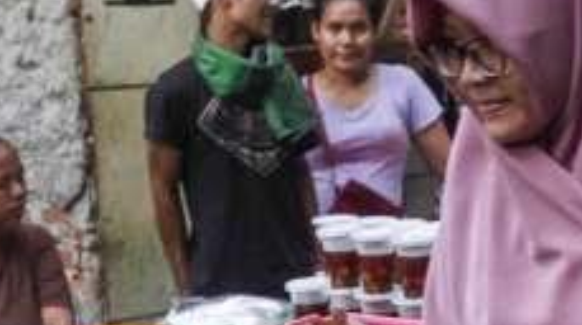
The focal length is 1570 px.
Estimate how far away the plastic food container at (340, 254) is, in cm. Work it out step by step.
Edges: (335, 221), (342, 287)
Physical span ≈ 16.4 cm
Span in the image = √((342 - 335)² + (287 - 221)²) = 66 px
Distance = focal length × physical span / span in the image = 1570 × 16.4 / 66 = 390.1 cm
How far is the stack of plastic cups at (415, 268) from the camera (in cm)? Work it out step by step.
Edges: (420, 221), (400, 315)
Physical span ≈ 23.1 cm
Span in the image = √((420 - 400)² + (315 - 221)²) = 96 px
Distance = focal length × physical span / span in the image = 1570 × 23.1 / 96 = 377.8 cm
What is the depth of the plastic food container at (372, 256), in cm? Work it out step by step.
Edges: (372, 225), (378, 294)
Physical span ≈ 16.8 cm
Span in the image = √((378 - 372)² + (294 - 225)²) = 69 px
Distance = focal length × physical span / span in the image = 1570 × 16.8 / 69 = 382.3 cm
